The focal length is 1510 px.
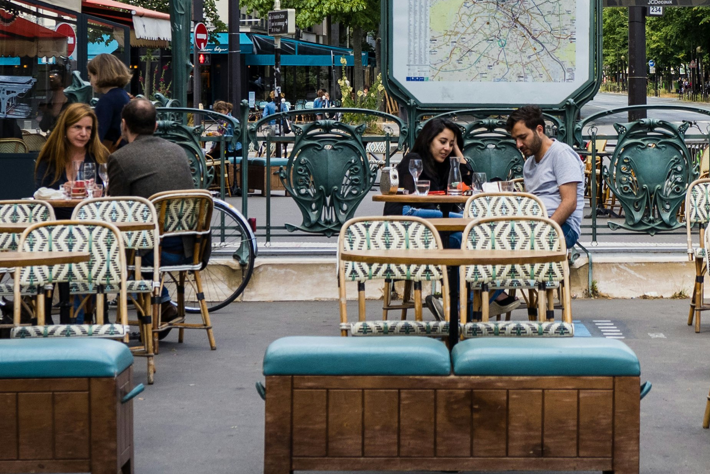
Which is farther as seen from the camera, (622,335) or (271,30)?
(271,30)

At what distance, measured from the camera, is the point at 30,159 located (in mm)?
18834

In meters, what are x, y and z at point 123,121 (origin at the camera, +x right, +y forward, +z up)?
(-1.54, 10.19, 0.77)

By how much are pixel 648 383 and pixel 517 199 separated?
337 cm

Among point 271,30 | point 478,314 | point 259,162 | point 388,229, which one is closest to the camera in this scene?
point 388,229

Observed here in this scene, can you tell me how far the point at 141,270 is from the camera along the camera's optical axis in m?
8.59

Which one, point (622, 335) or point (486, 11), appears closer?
point (622, 335)

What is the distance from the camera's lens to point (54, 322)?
871 cm

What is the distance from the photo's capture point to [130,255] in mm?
8870

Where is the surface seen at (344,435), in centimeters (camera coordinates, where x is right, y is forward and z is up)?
(-4, 572, -74)

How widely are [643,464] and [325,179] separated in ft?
19.7

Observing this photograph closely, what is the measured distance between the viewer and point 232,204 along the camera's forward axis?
13325 millimetres

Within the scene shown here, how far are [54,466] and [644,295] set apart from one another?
6.58 metres

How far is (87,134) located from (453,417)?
4.73 m

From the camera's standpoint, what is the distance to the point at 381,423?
5.70 m

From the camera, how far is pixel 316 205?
12.0 m

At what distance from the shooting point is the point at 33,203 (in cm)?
868

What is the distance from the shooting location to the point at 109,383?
5.68 m

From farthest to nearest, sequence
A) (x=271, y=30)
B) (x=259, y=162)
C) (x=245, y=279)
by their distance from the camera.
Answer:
1. (x=271, y=30)
2. (x=259, y=162)
3. (x=245, y=279)

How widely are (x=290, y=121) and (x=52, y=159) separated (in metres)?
15.4

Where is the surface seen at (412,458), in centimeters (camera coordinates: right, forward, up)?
(22, 570, -82)

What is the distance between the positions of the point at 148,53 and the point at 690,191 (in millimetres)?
32170

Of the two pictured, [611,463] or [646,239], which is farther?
[646,239]
